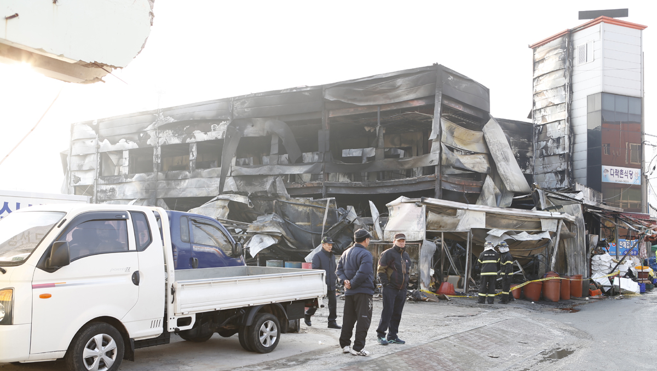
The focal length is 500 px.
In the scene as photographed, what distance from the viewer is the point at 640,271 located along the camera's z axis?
20.1 metres

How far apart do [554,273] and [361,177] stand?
11706mm

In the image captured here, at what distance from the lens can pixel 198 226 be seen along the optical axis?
30.8 ft

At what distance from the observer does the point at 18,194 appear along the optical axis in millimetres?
10578

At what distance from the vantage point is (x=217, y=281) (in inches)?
247

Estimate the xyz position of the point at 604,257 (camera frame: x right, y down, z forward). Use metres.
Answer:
(10.41, 2.72, 18.75)

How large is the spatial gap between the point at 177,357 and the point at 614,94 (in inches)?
1466

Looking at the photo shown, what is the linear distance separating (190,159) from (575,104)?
27562mm

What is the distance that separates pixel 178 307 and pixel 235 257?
3622 millimetres

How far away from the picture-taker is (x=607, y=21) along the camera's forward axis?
35.4 metres

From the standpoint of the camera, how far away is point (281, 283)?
23.7 ft

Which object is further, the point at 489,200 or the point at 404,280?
the point at 489,200

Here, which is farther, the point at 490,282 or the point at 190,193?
the point at 190,193

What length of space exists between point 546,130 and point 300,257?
84.8 feet

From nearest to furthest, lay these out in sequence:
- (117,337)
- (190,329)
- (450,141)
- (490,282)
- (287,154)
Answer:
1. (117,337)
2. (190,329)
3. (490,282)
4. (450,141)
5. (287,154)

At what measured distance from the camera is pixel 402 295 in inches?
296

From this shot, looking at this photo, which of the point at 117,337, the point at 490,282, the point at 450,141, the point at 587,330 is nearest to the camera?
the point at 117,337

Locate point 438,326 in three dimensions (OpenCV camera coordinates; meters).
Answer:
(2.11, 2.71, 9.49)

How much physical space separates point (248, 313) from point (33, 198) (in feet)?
22.5

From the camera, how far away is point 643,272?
2017 centimetres

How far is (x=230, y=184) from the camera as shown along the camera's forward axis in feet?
88.1

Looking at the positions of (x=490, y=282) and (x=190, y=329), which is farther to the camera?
(x=490, y=282)

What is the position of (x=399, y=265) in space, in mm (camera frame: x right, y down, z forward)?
(1055, 1185, 7387)
